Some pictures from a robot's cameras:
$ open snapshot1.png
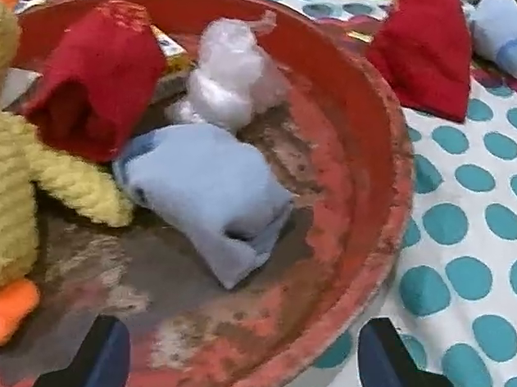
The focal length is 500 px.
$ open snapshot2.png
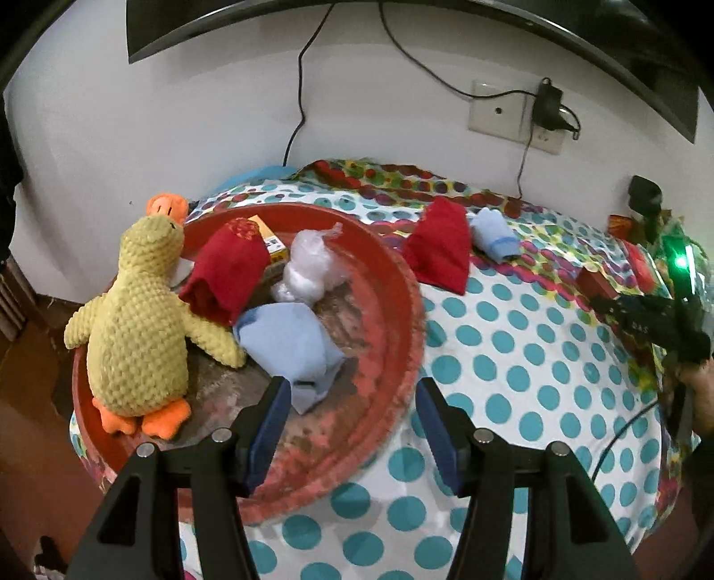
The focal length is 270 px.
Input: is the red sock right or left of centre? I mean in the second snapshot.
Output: left
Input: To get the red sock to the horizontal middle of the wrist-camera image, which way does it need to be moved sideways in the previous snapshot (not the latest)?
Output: left
